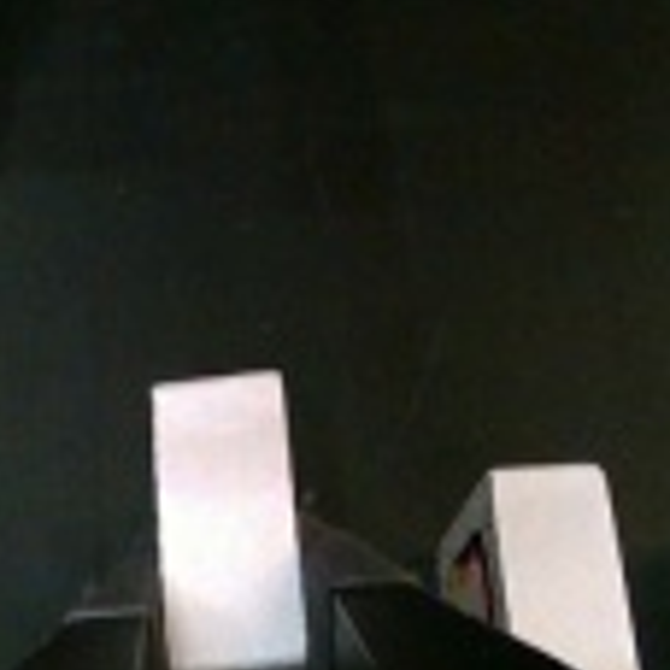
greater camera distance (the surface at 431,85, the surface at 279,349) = the surface at 431,85
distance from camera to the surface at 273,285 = 22 centimetres
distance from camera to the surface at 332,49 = 25 centimetres
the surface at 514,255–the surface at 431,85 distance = 4 centimetres
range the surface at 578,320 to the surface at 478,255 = 3 centimetres
